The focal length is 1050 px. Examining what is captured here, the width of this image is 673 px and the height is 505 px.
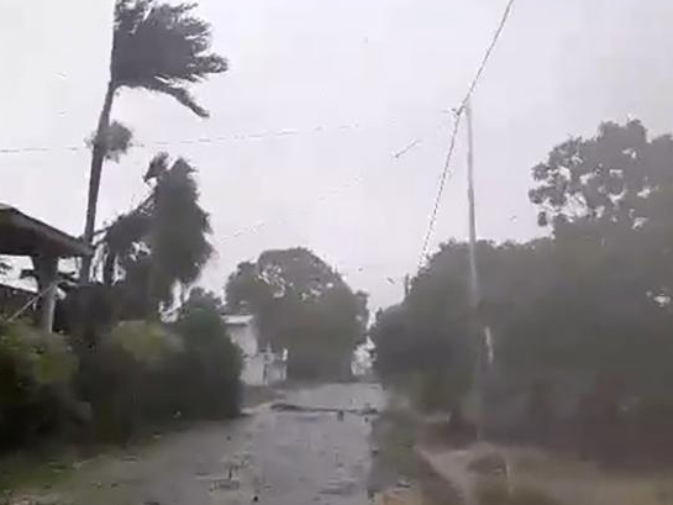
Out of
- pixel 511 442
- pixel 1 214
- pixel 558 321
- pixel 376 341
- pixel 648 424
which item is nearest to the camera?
pixel 648 424

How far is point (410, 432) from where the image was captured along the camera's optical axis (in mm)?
17707

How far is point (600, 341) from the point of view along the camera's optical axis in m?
10.3

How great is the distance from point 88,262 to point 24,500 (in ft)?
37.0

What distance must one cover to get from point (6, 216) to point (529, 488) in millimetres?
9431

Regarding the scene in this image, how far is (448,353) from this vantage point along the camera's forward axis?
53.4 ft

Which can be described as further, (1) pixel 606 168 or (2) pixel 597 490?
(1) pixel 606 168

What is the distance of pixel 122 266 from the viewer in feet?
70.7

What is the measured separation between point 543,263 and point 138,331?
28.5 ft

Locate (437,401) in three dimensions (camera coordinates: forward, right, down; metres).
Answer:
(16.83, 1.63, 2.41)

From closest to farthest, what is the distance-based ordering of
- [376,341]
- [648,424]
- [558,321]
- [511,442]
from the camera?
[648,424] < [558,321] < [511,442] < [376,341]

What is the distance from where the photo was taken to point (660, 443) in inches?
360

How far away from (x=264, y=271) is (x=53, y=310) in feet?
14.1

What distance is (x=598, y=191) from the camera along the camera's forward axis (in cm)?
1189

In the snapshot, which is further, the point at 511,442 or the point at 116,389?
the point at 116,389

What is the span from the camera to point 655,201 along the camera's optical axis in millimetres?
9966

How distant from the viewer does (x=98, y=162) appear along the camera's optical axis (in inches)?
879

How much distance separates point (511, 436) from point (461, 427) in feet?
6.84

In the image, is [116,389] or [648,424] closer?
[648,424]

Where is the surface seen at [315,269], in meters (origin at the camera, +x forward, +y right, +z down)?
(22.68, -0.45, 0.37)

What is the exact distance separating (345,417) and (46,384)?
27.9 ft

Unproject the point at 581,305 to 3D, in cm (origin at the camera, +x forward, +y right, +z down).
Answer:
(1080, 254, 55)

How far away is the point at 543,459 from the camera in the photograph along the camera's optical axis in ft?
38.6
